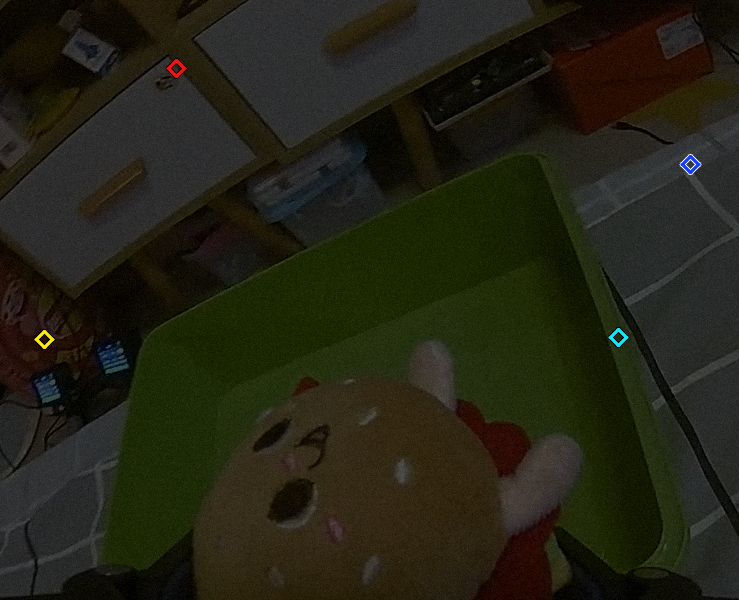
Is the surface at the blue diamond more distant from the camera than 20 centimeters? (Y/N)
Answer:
Y
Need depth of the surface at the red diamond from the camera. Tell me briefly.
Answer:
Estimated at 74.3 centimeters.
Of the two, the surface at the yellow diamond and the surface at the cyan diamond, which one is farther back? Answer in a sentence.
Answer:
It's the surface at the yellow diamond.
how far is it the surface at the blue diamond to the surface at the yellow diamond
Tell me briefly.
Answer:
About 105.2 centimeters.
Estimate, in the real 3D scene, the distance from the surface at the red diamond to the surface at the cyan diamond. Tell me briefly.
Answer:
Just about 68.6 centimeters.
